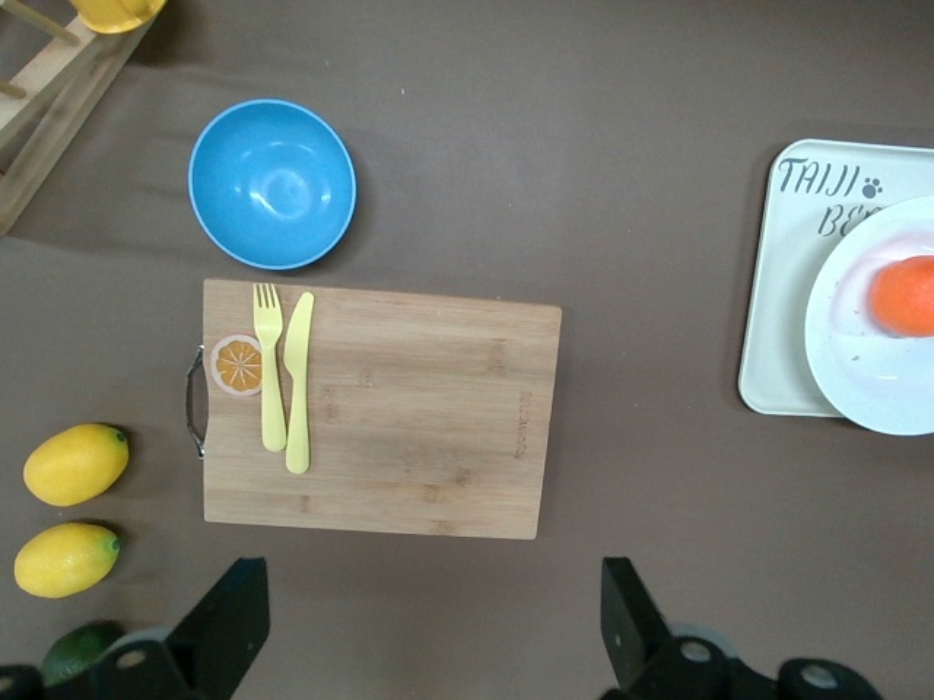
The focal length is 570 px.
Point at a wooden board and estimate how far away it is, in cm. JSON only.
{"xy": [410, 416], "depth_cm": 54.5}
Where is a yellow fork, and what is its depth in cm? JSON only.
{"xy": [270, 366], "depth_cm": 52.1}
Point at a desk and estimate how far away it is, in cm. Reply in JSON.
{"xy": [584, 175], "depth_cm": 52.5}
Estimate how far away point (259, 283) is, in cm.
50.9
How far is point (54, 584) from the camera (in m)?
0.50
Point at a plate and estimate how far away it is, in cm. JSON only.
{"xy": [864, 368], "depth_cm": 57.4}
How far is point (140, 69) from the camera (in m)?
0.48
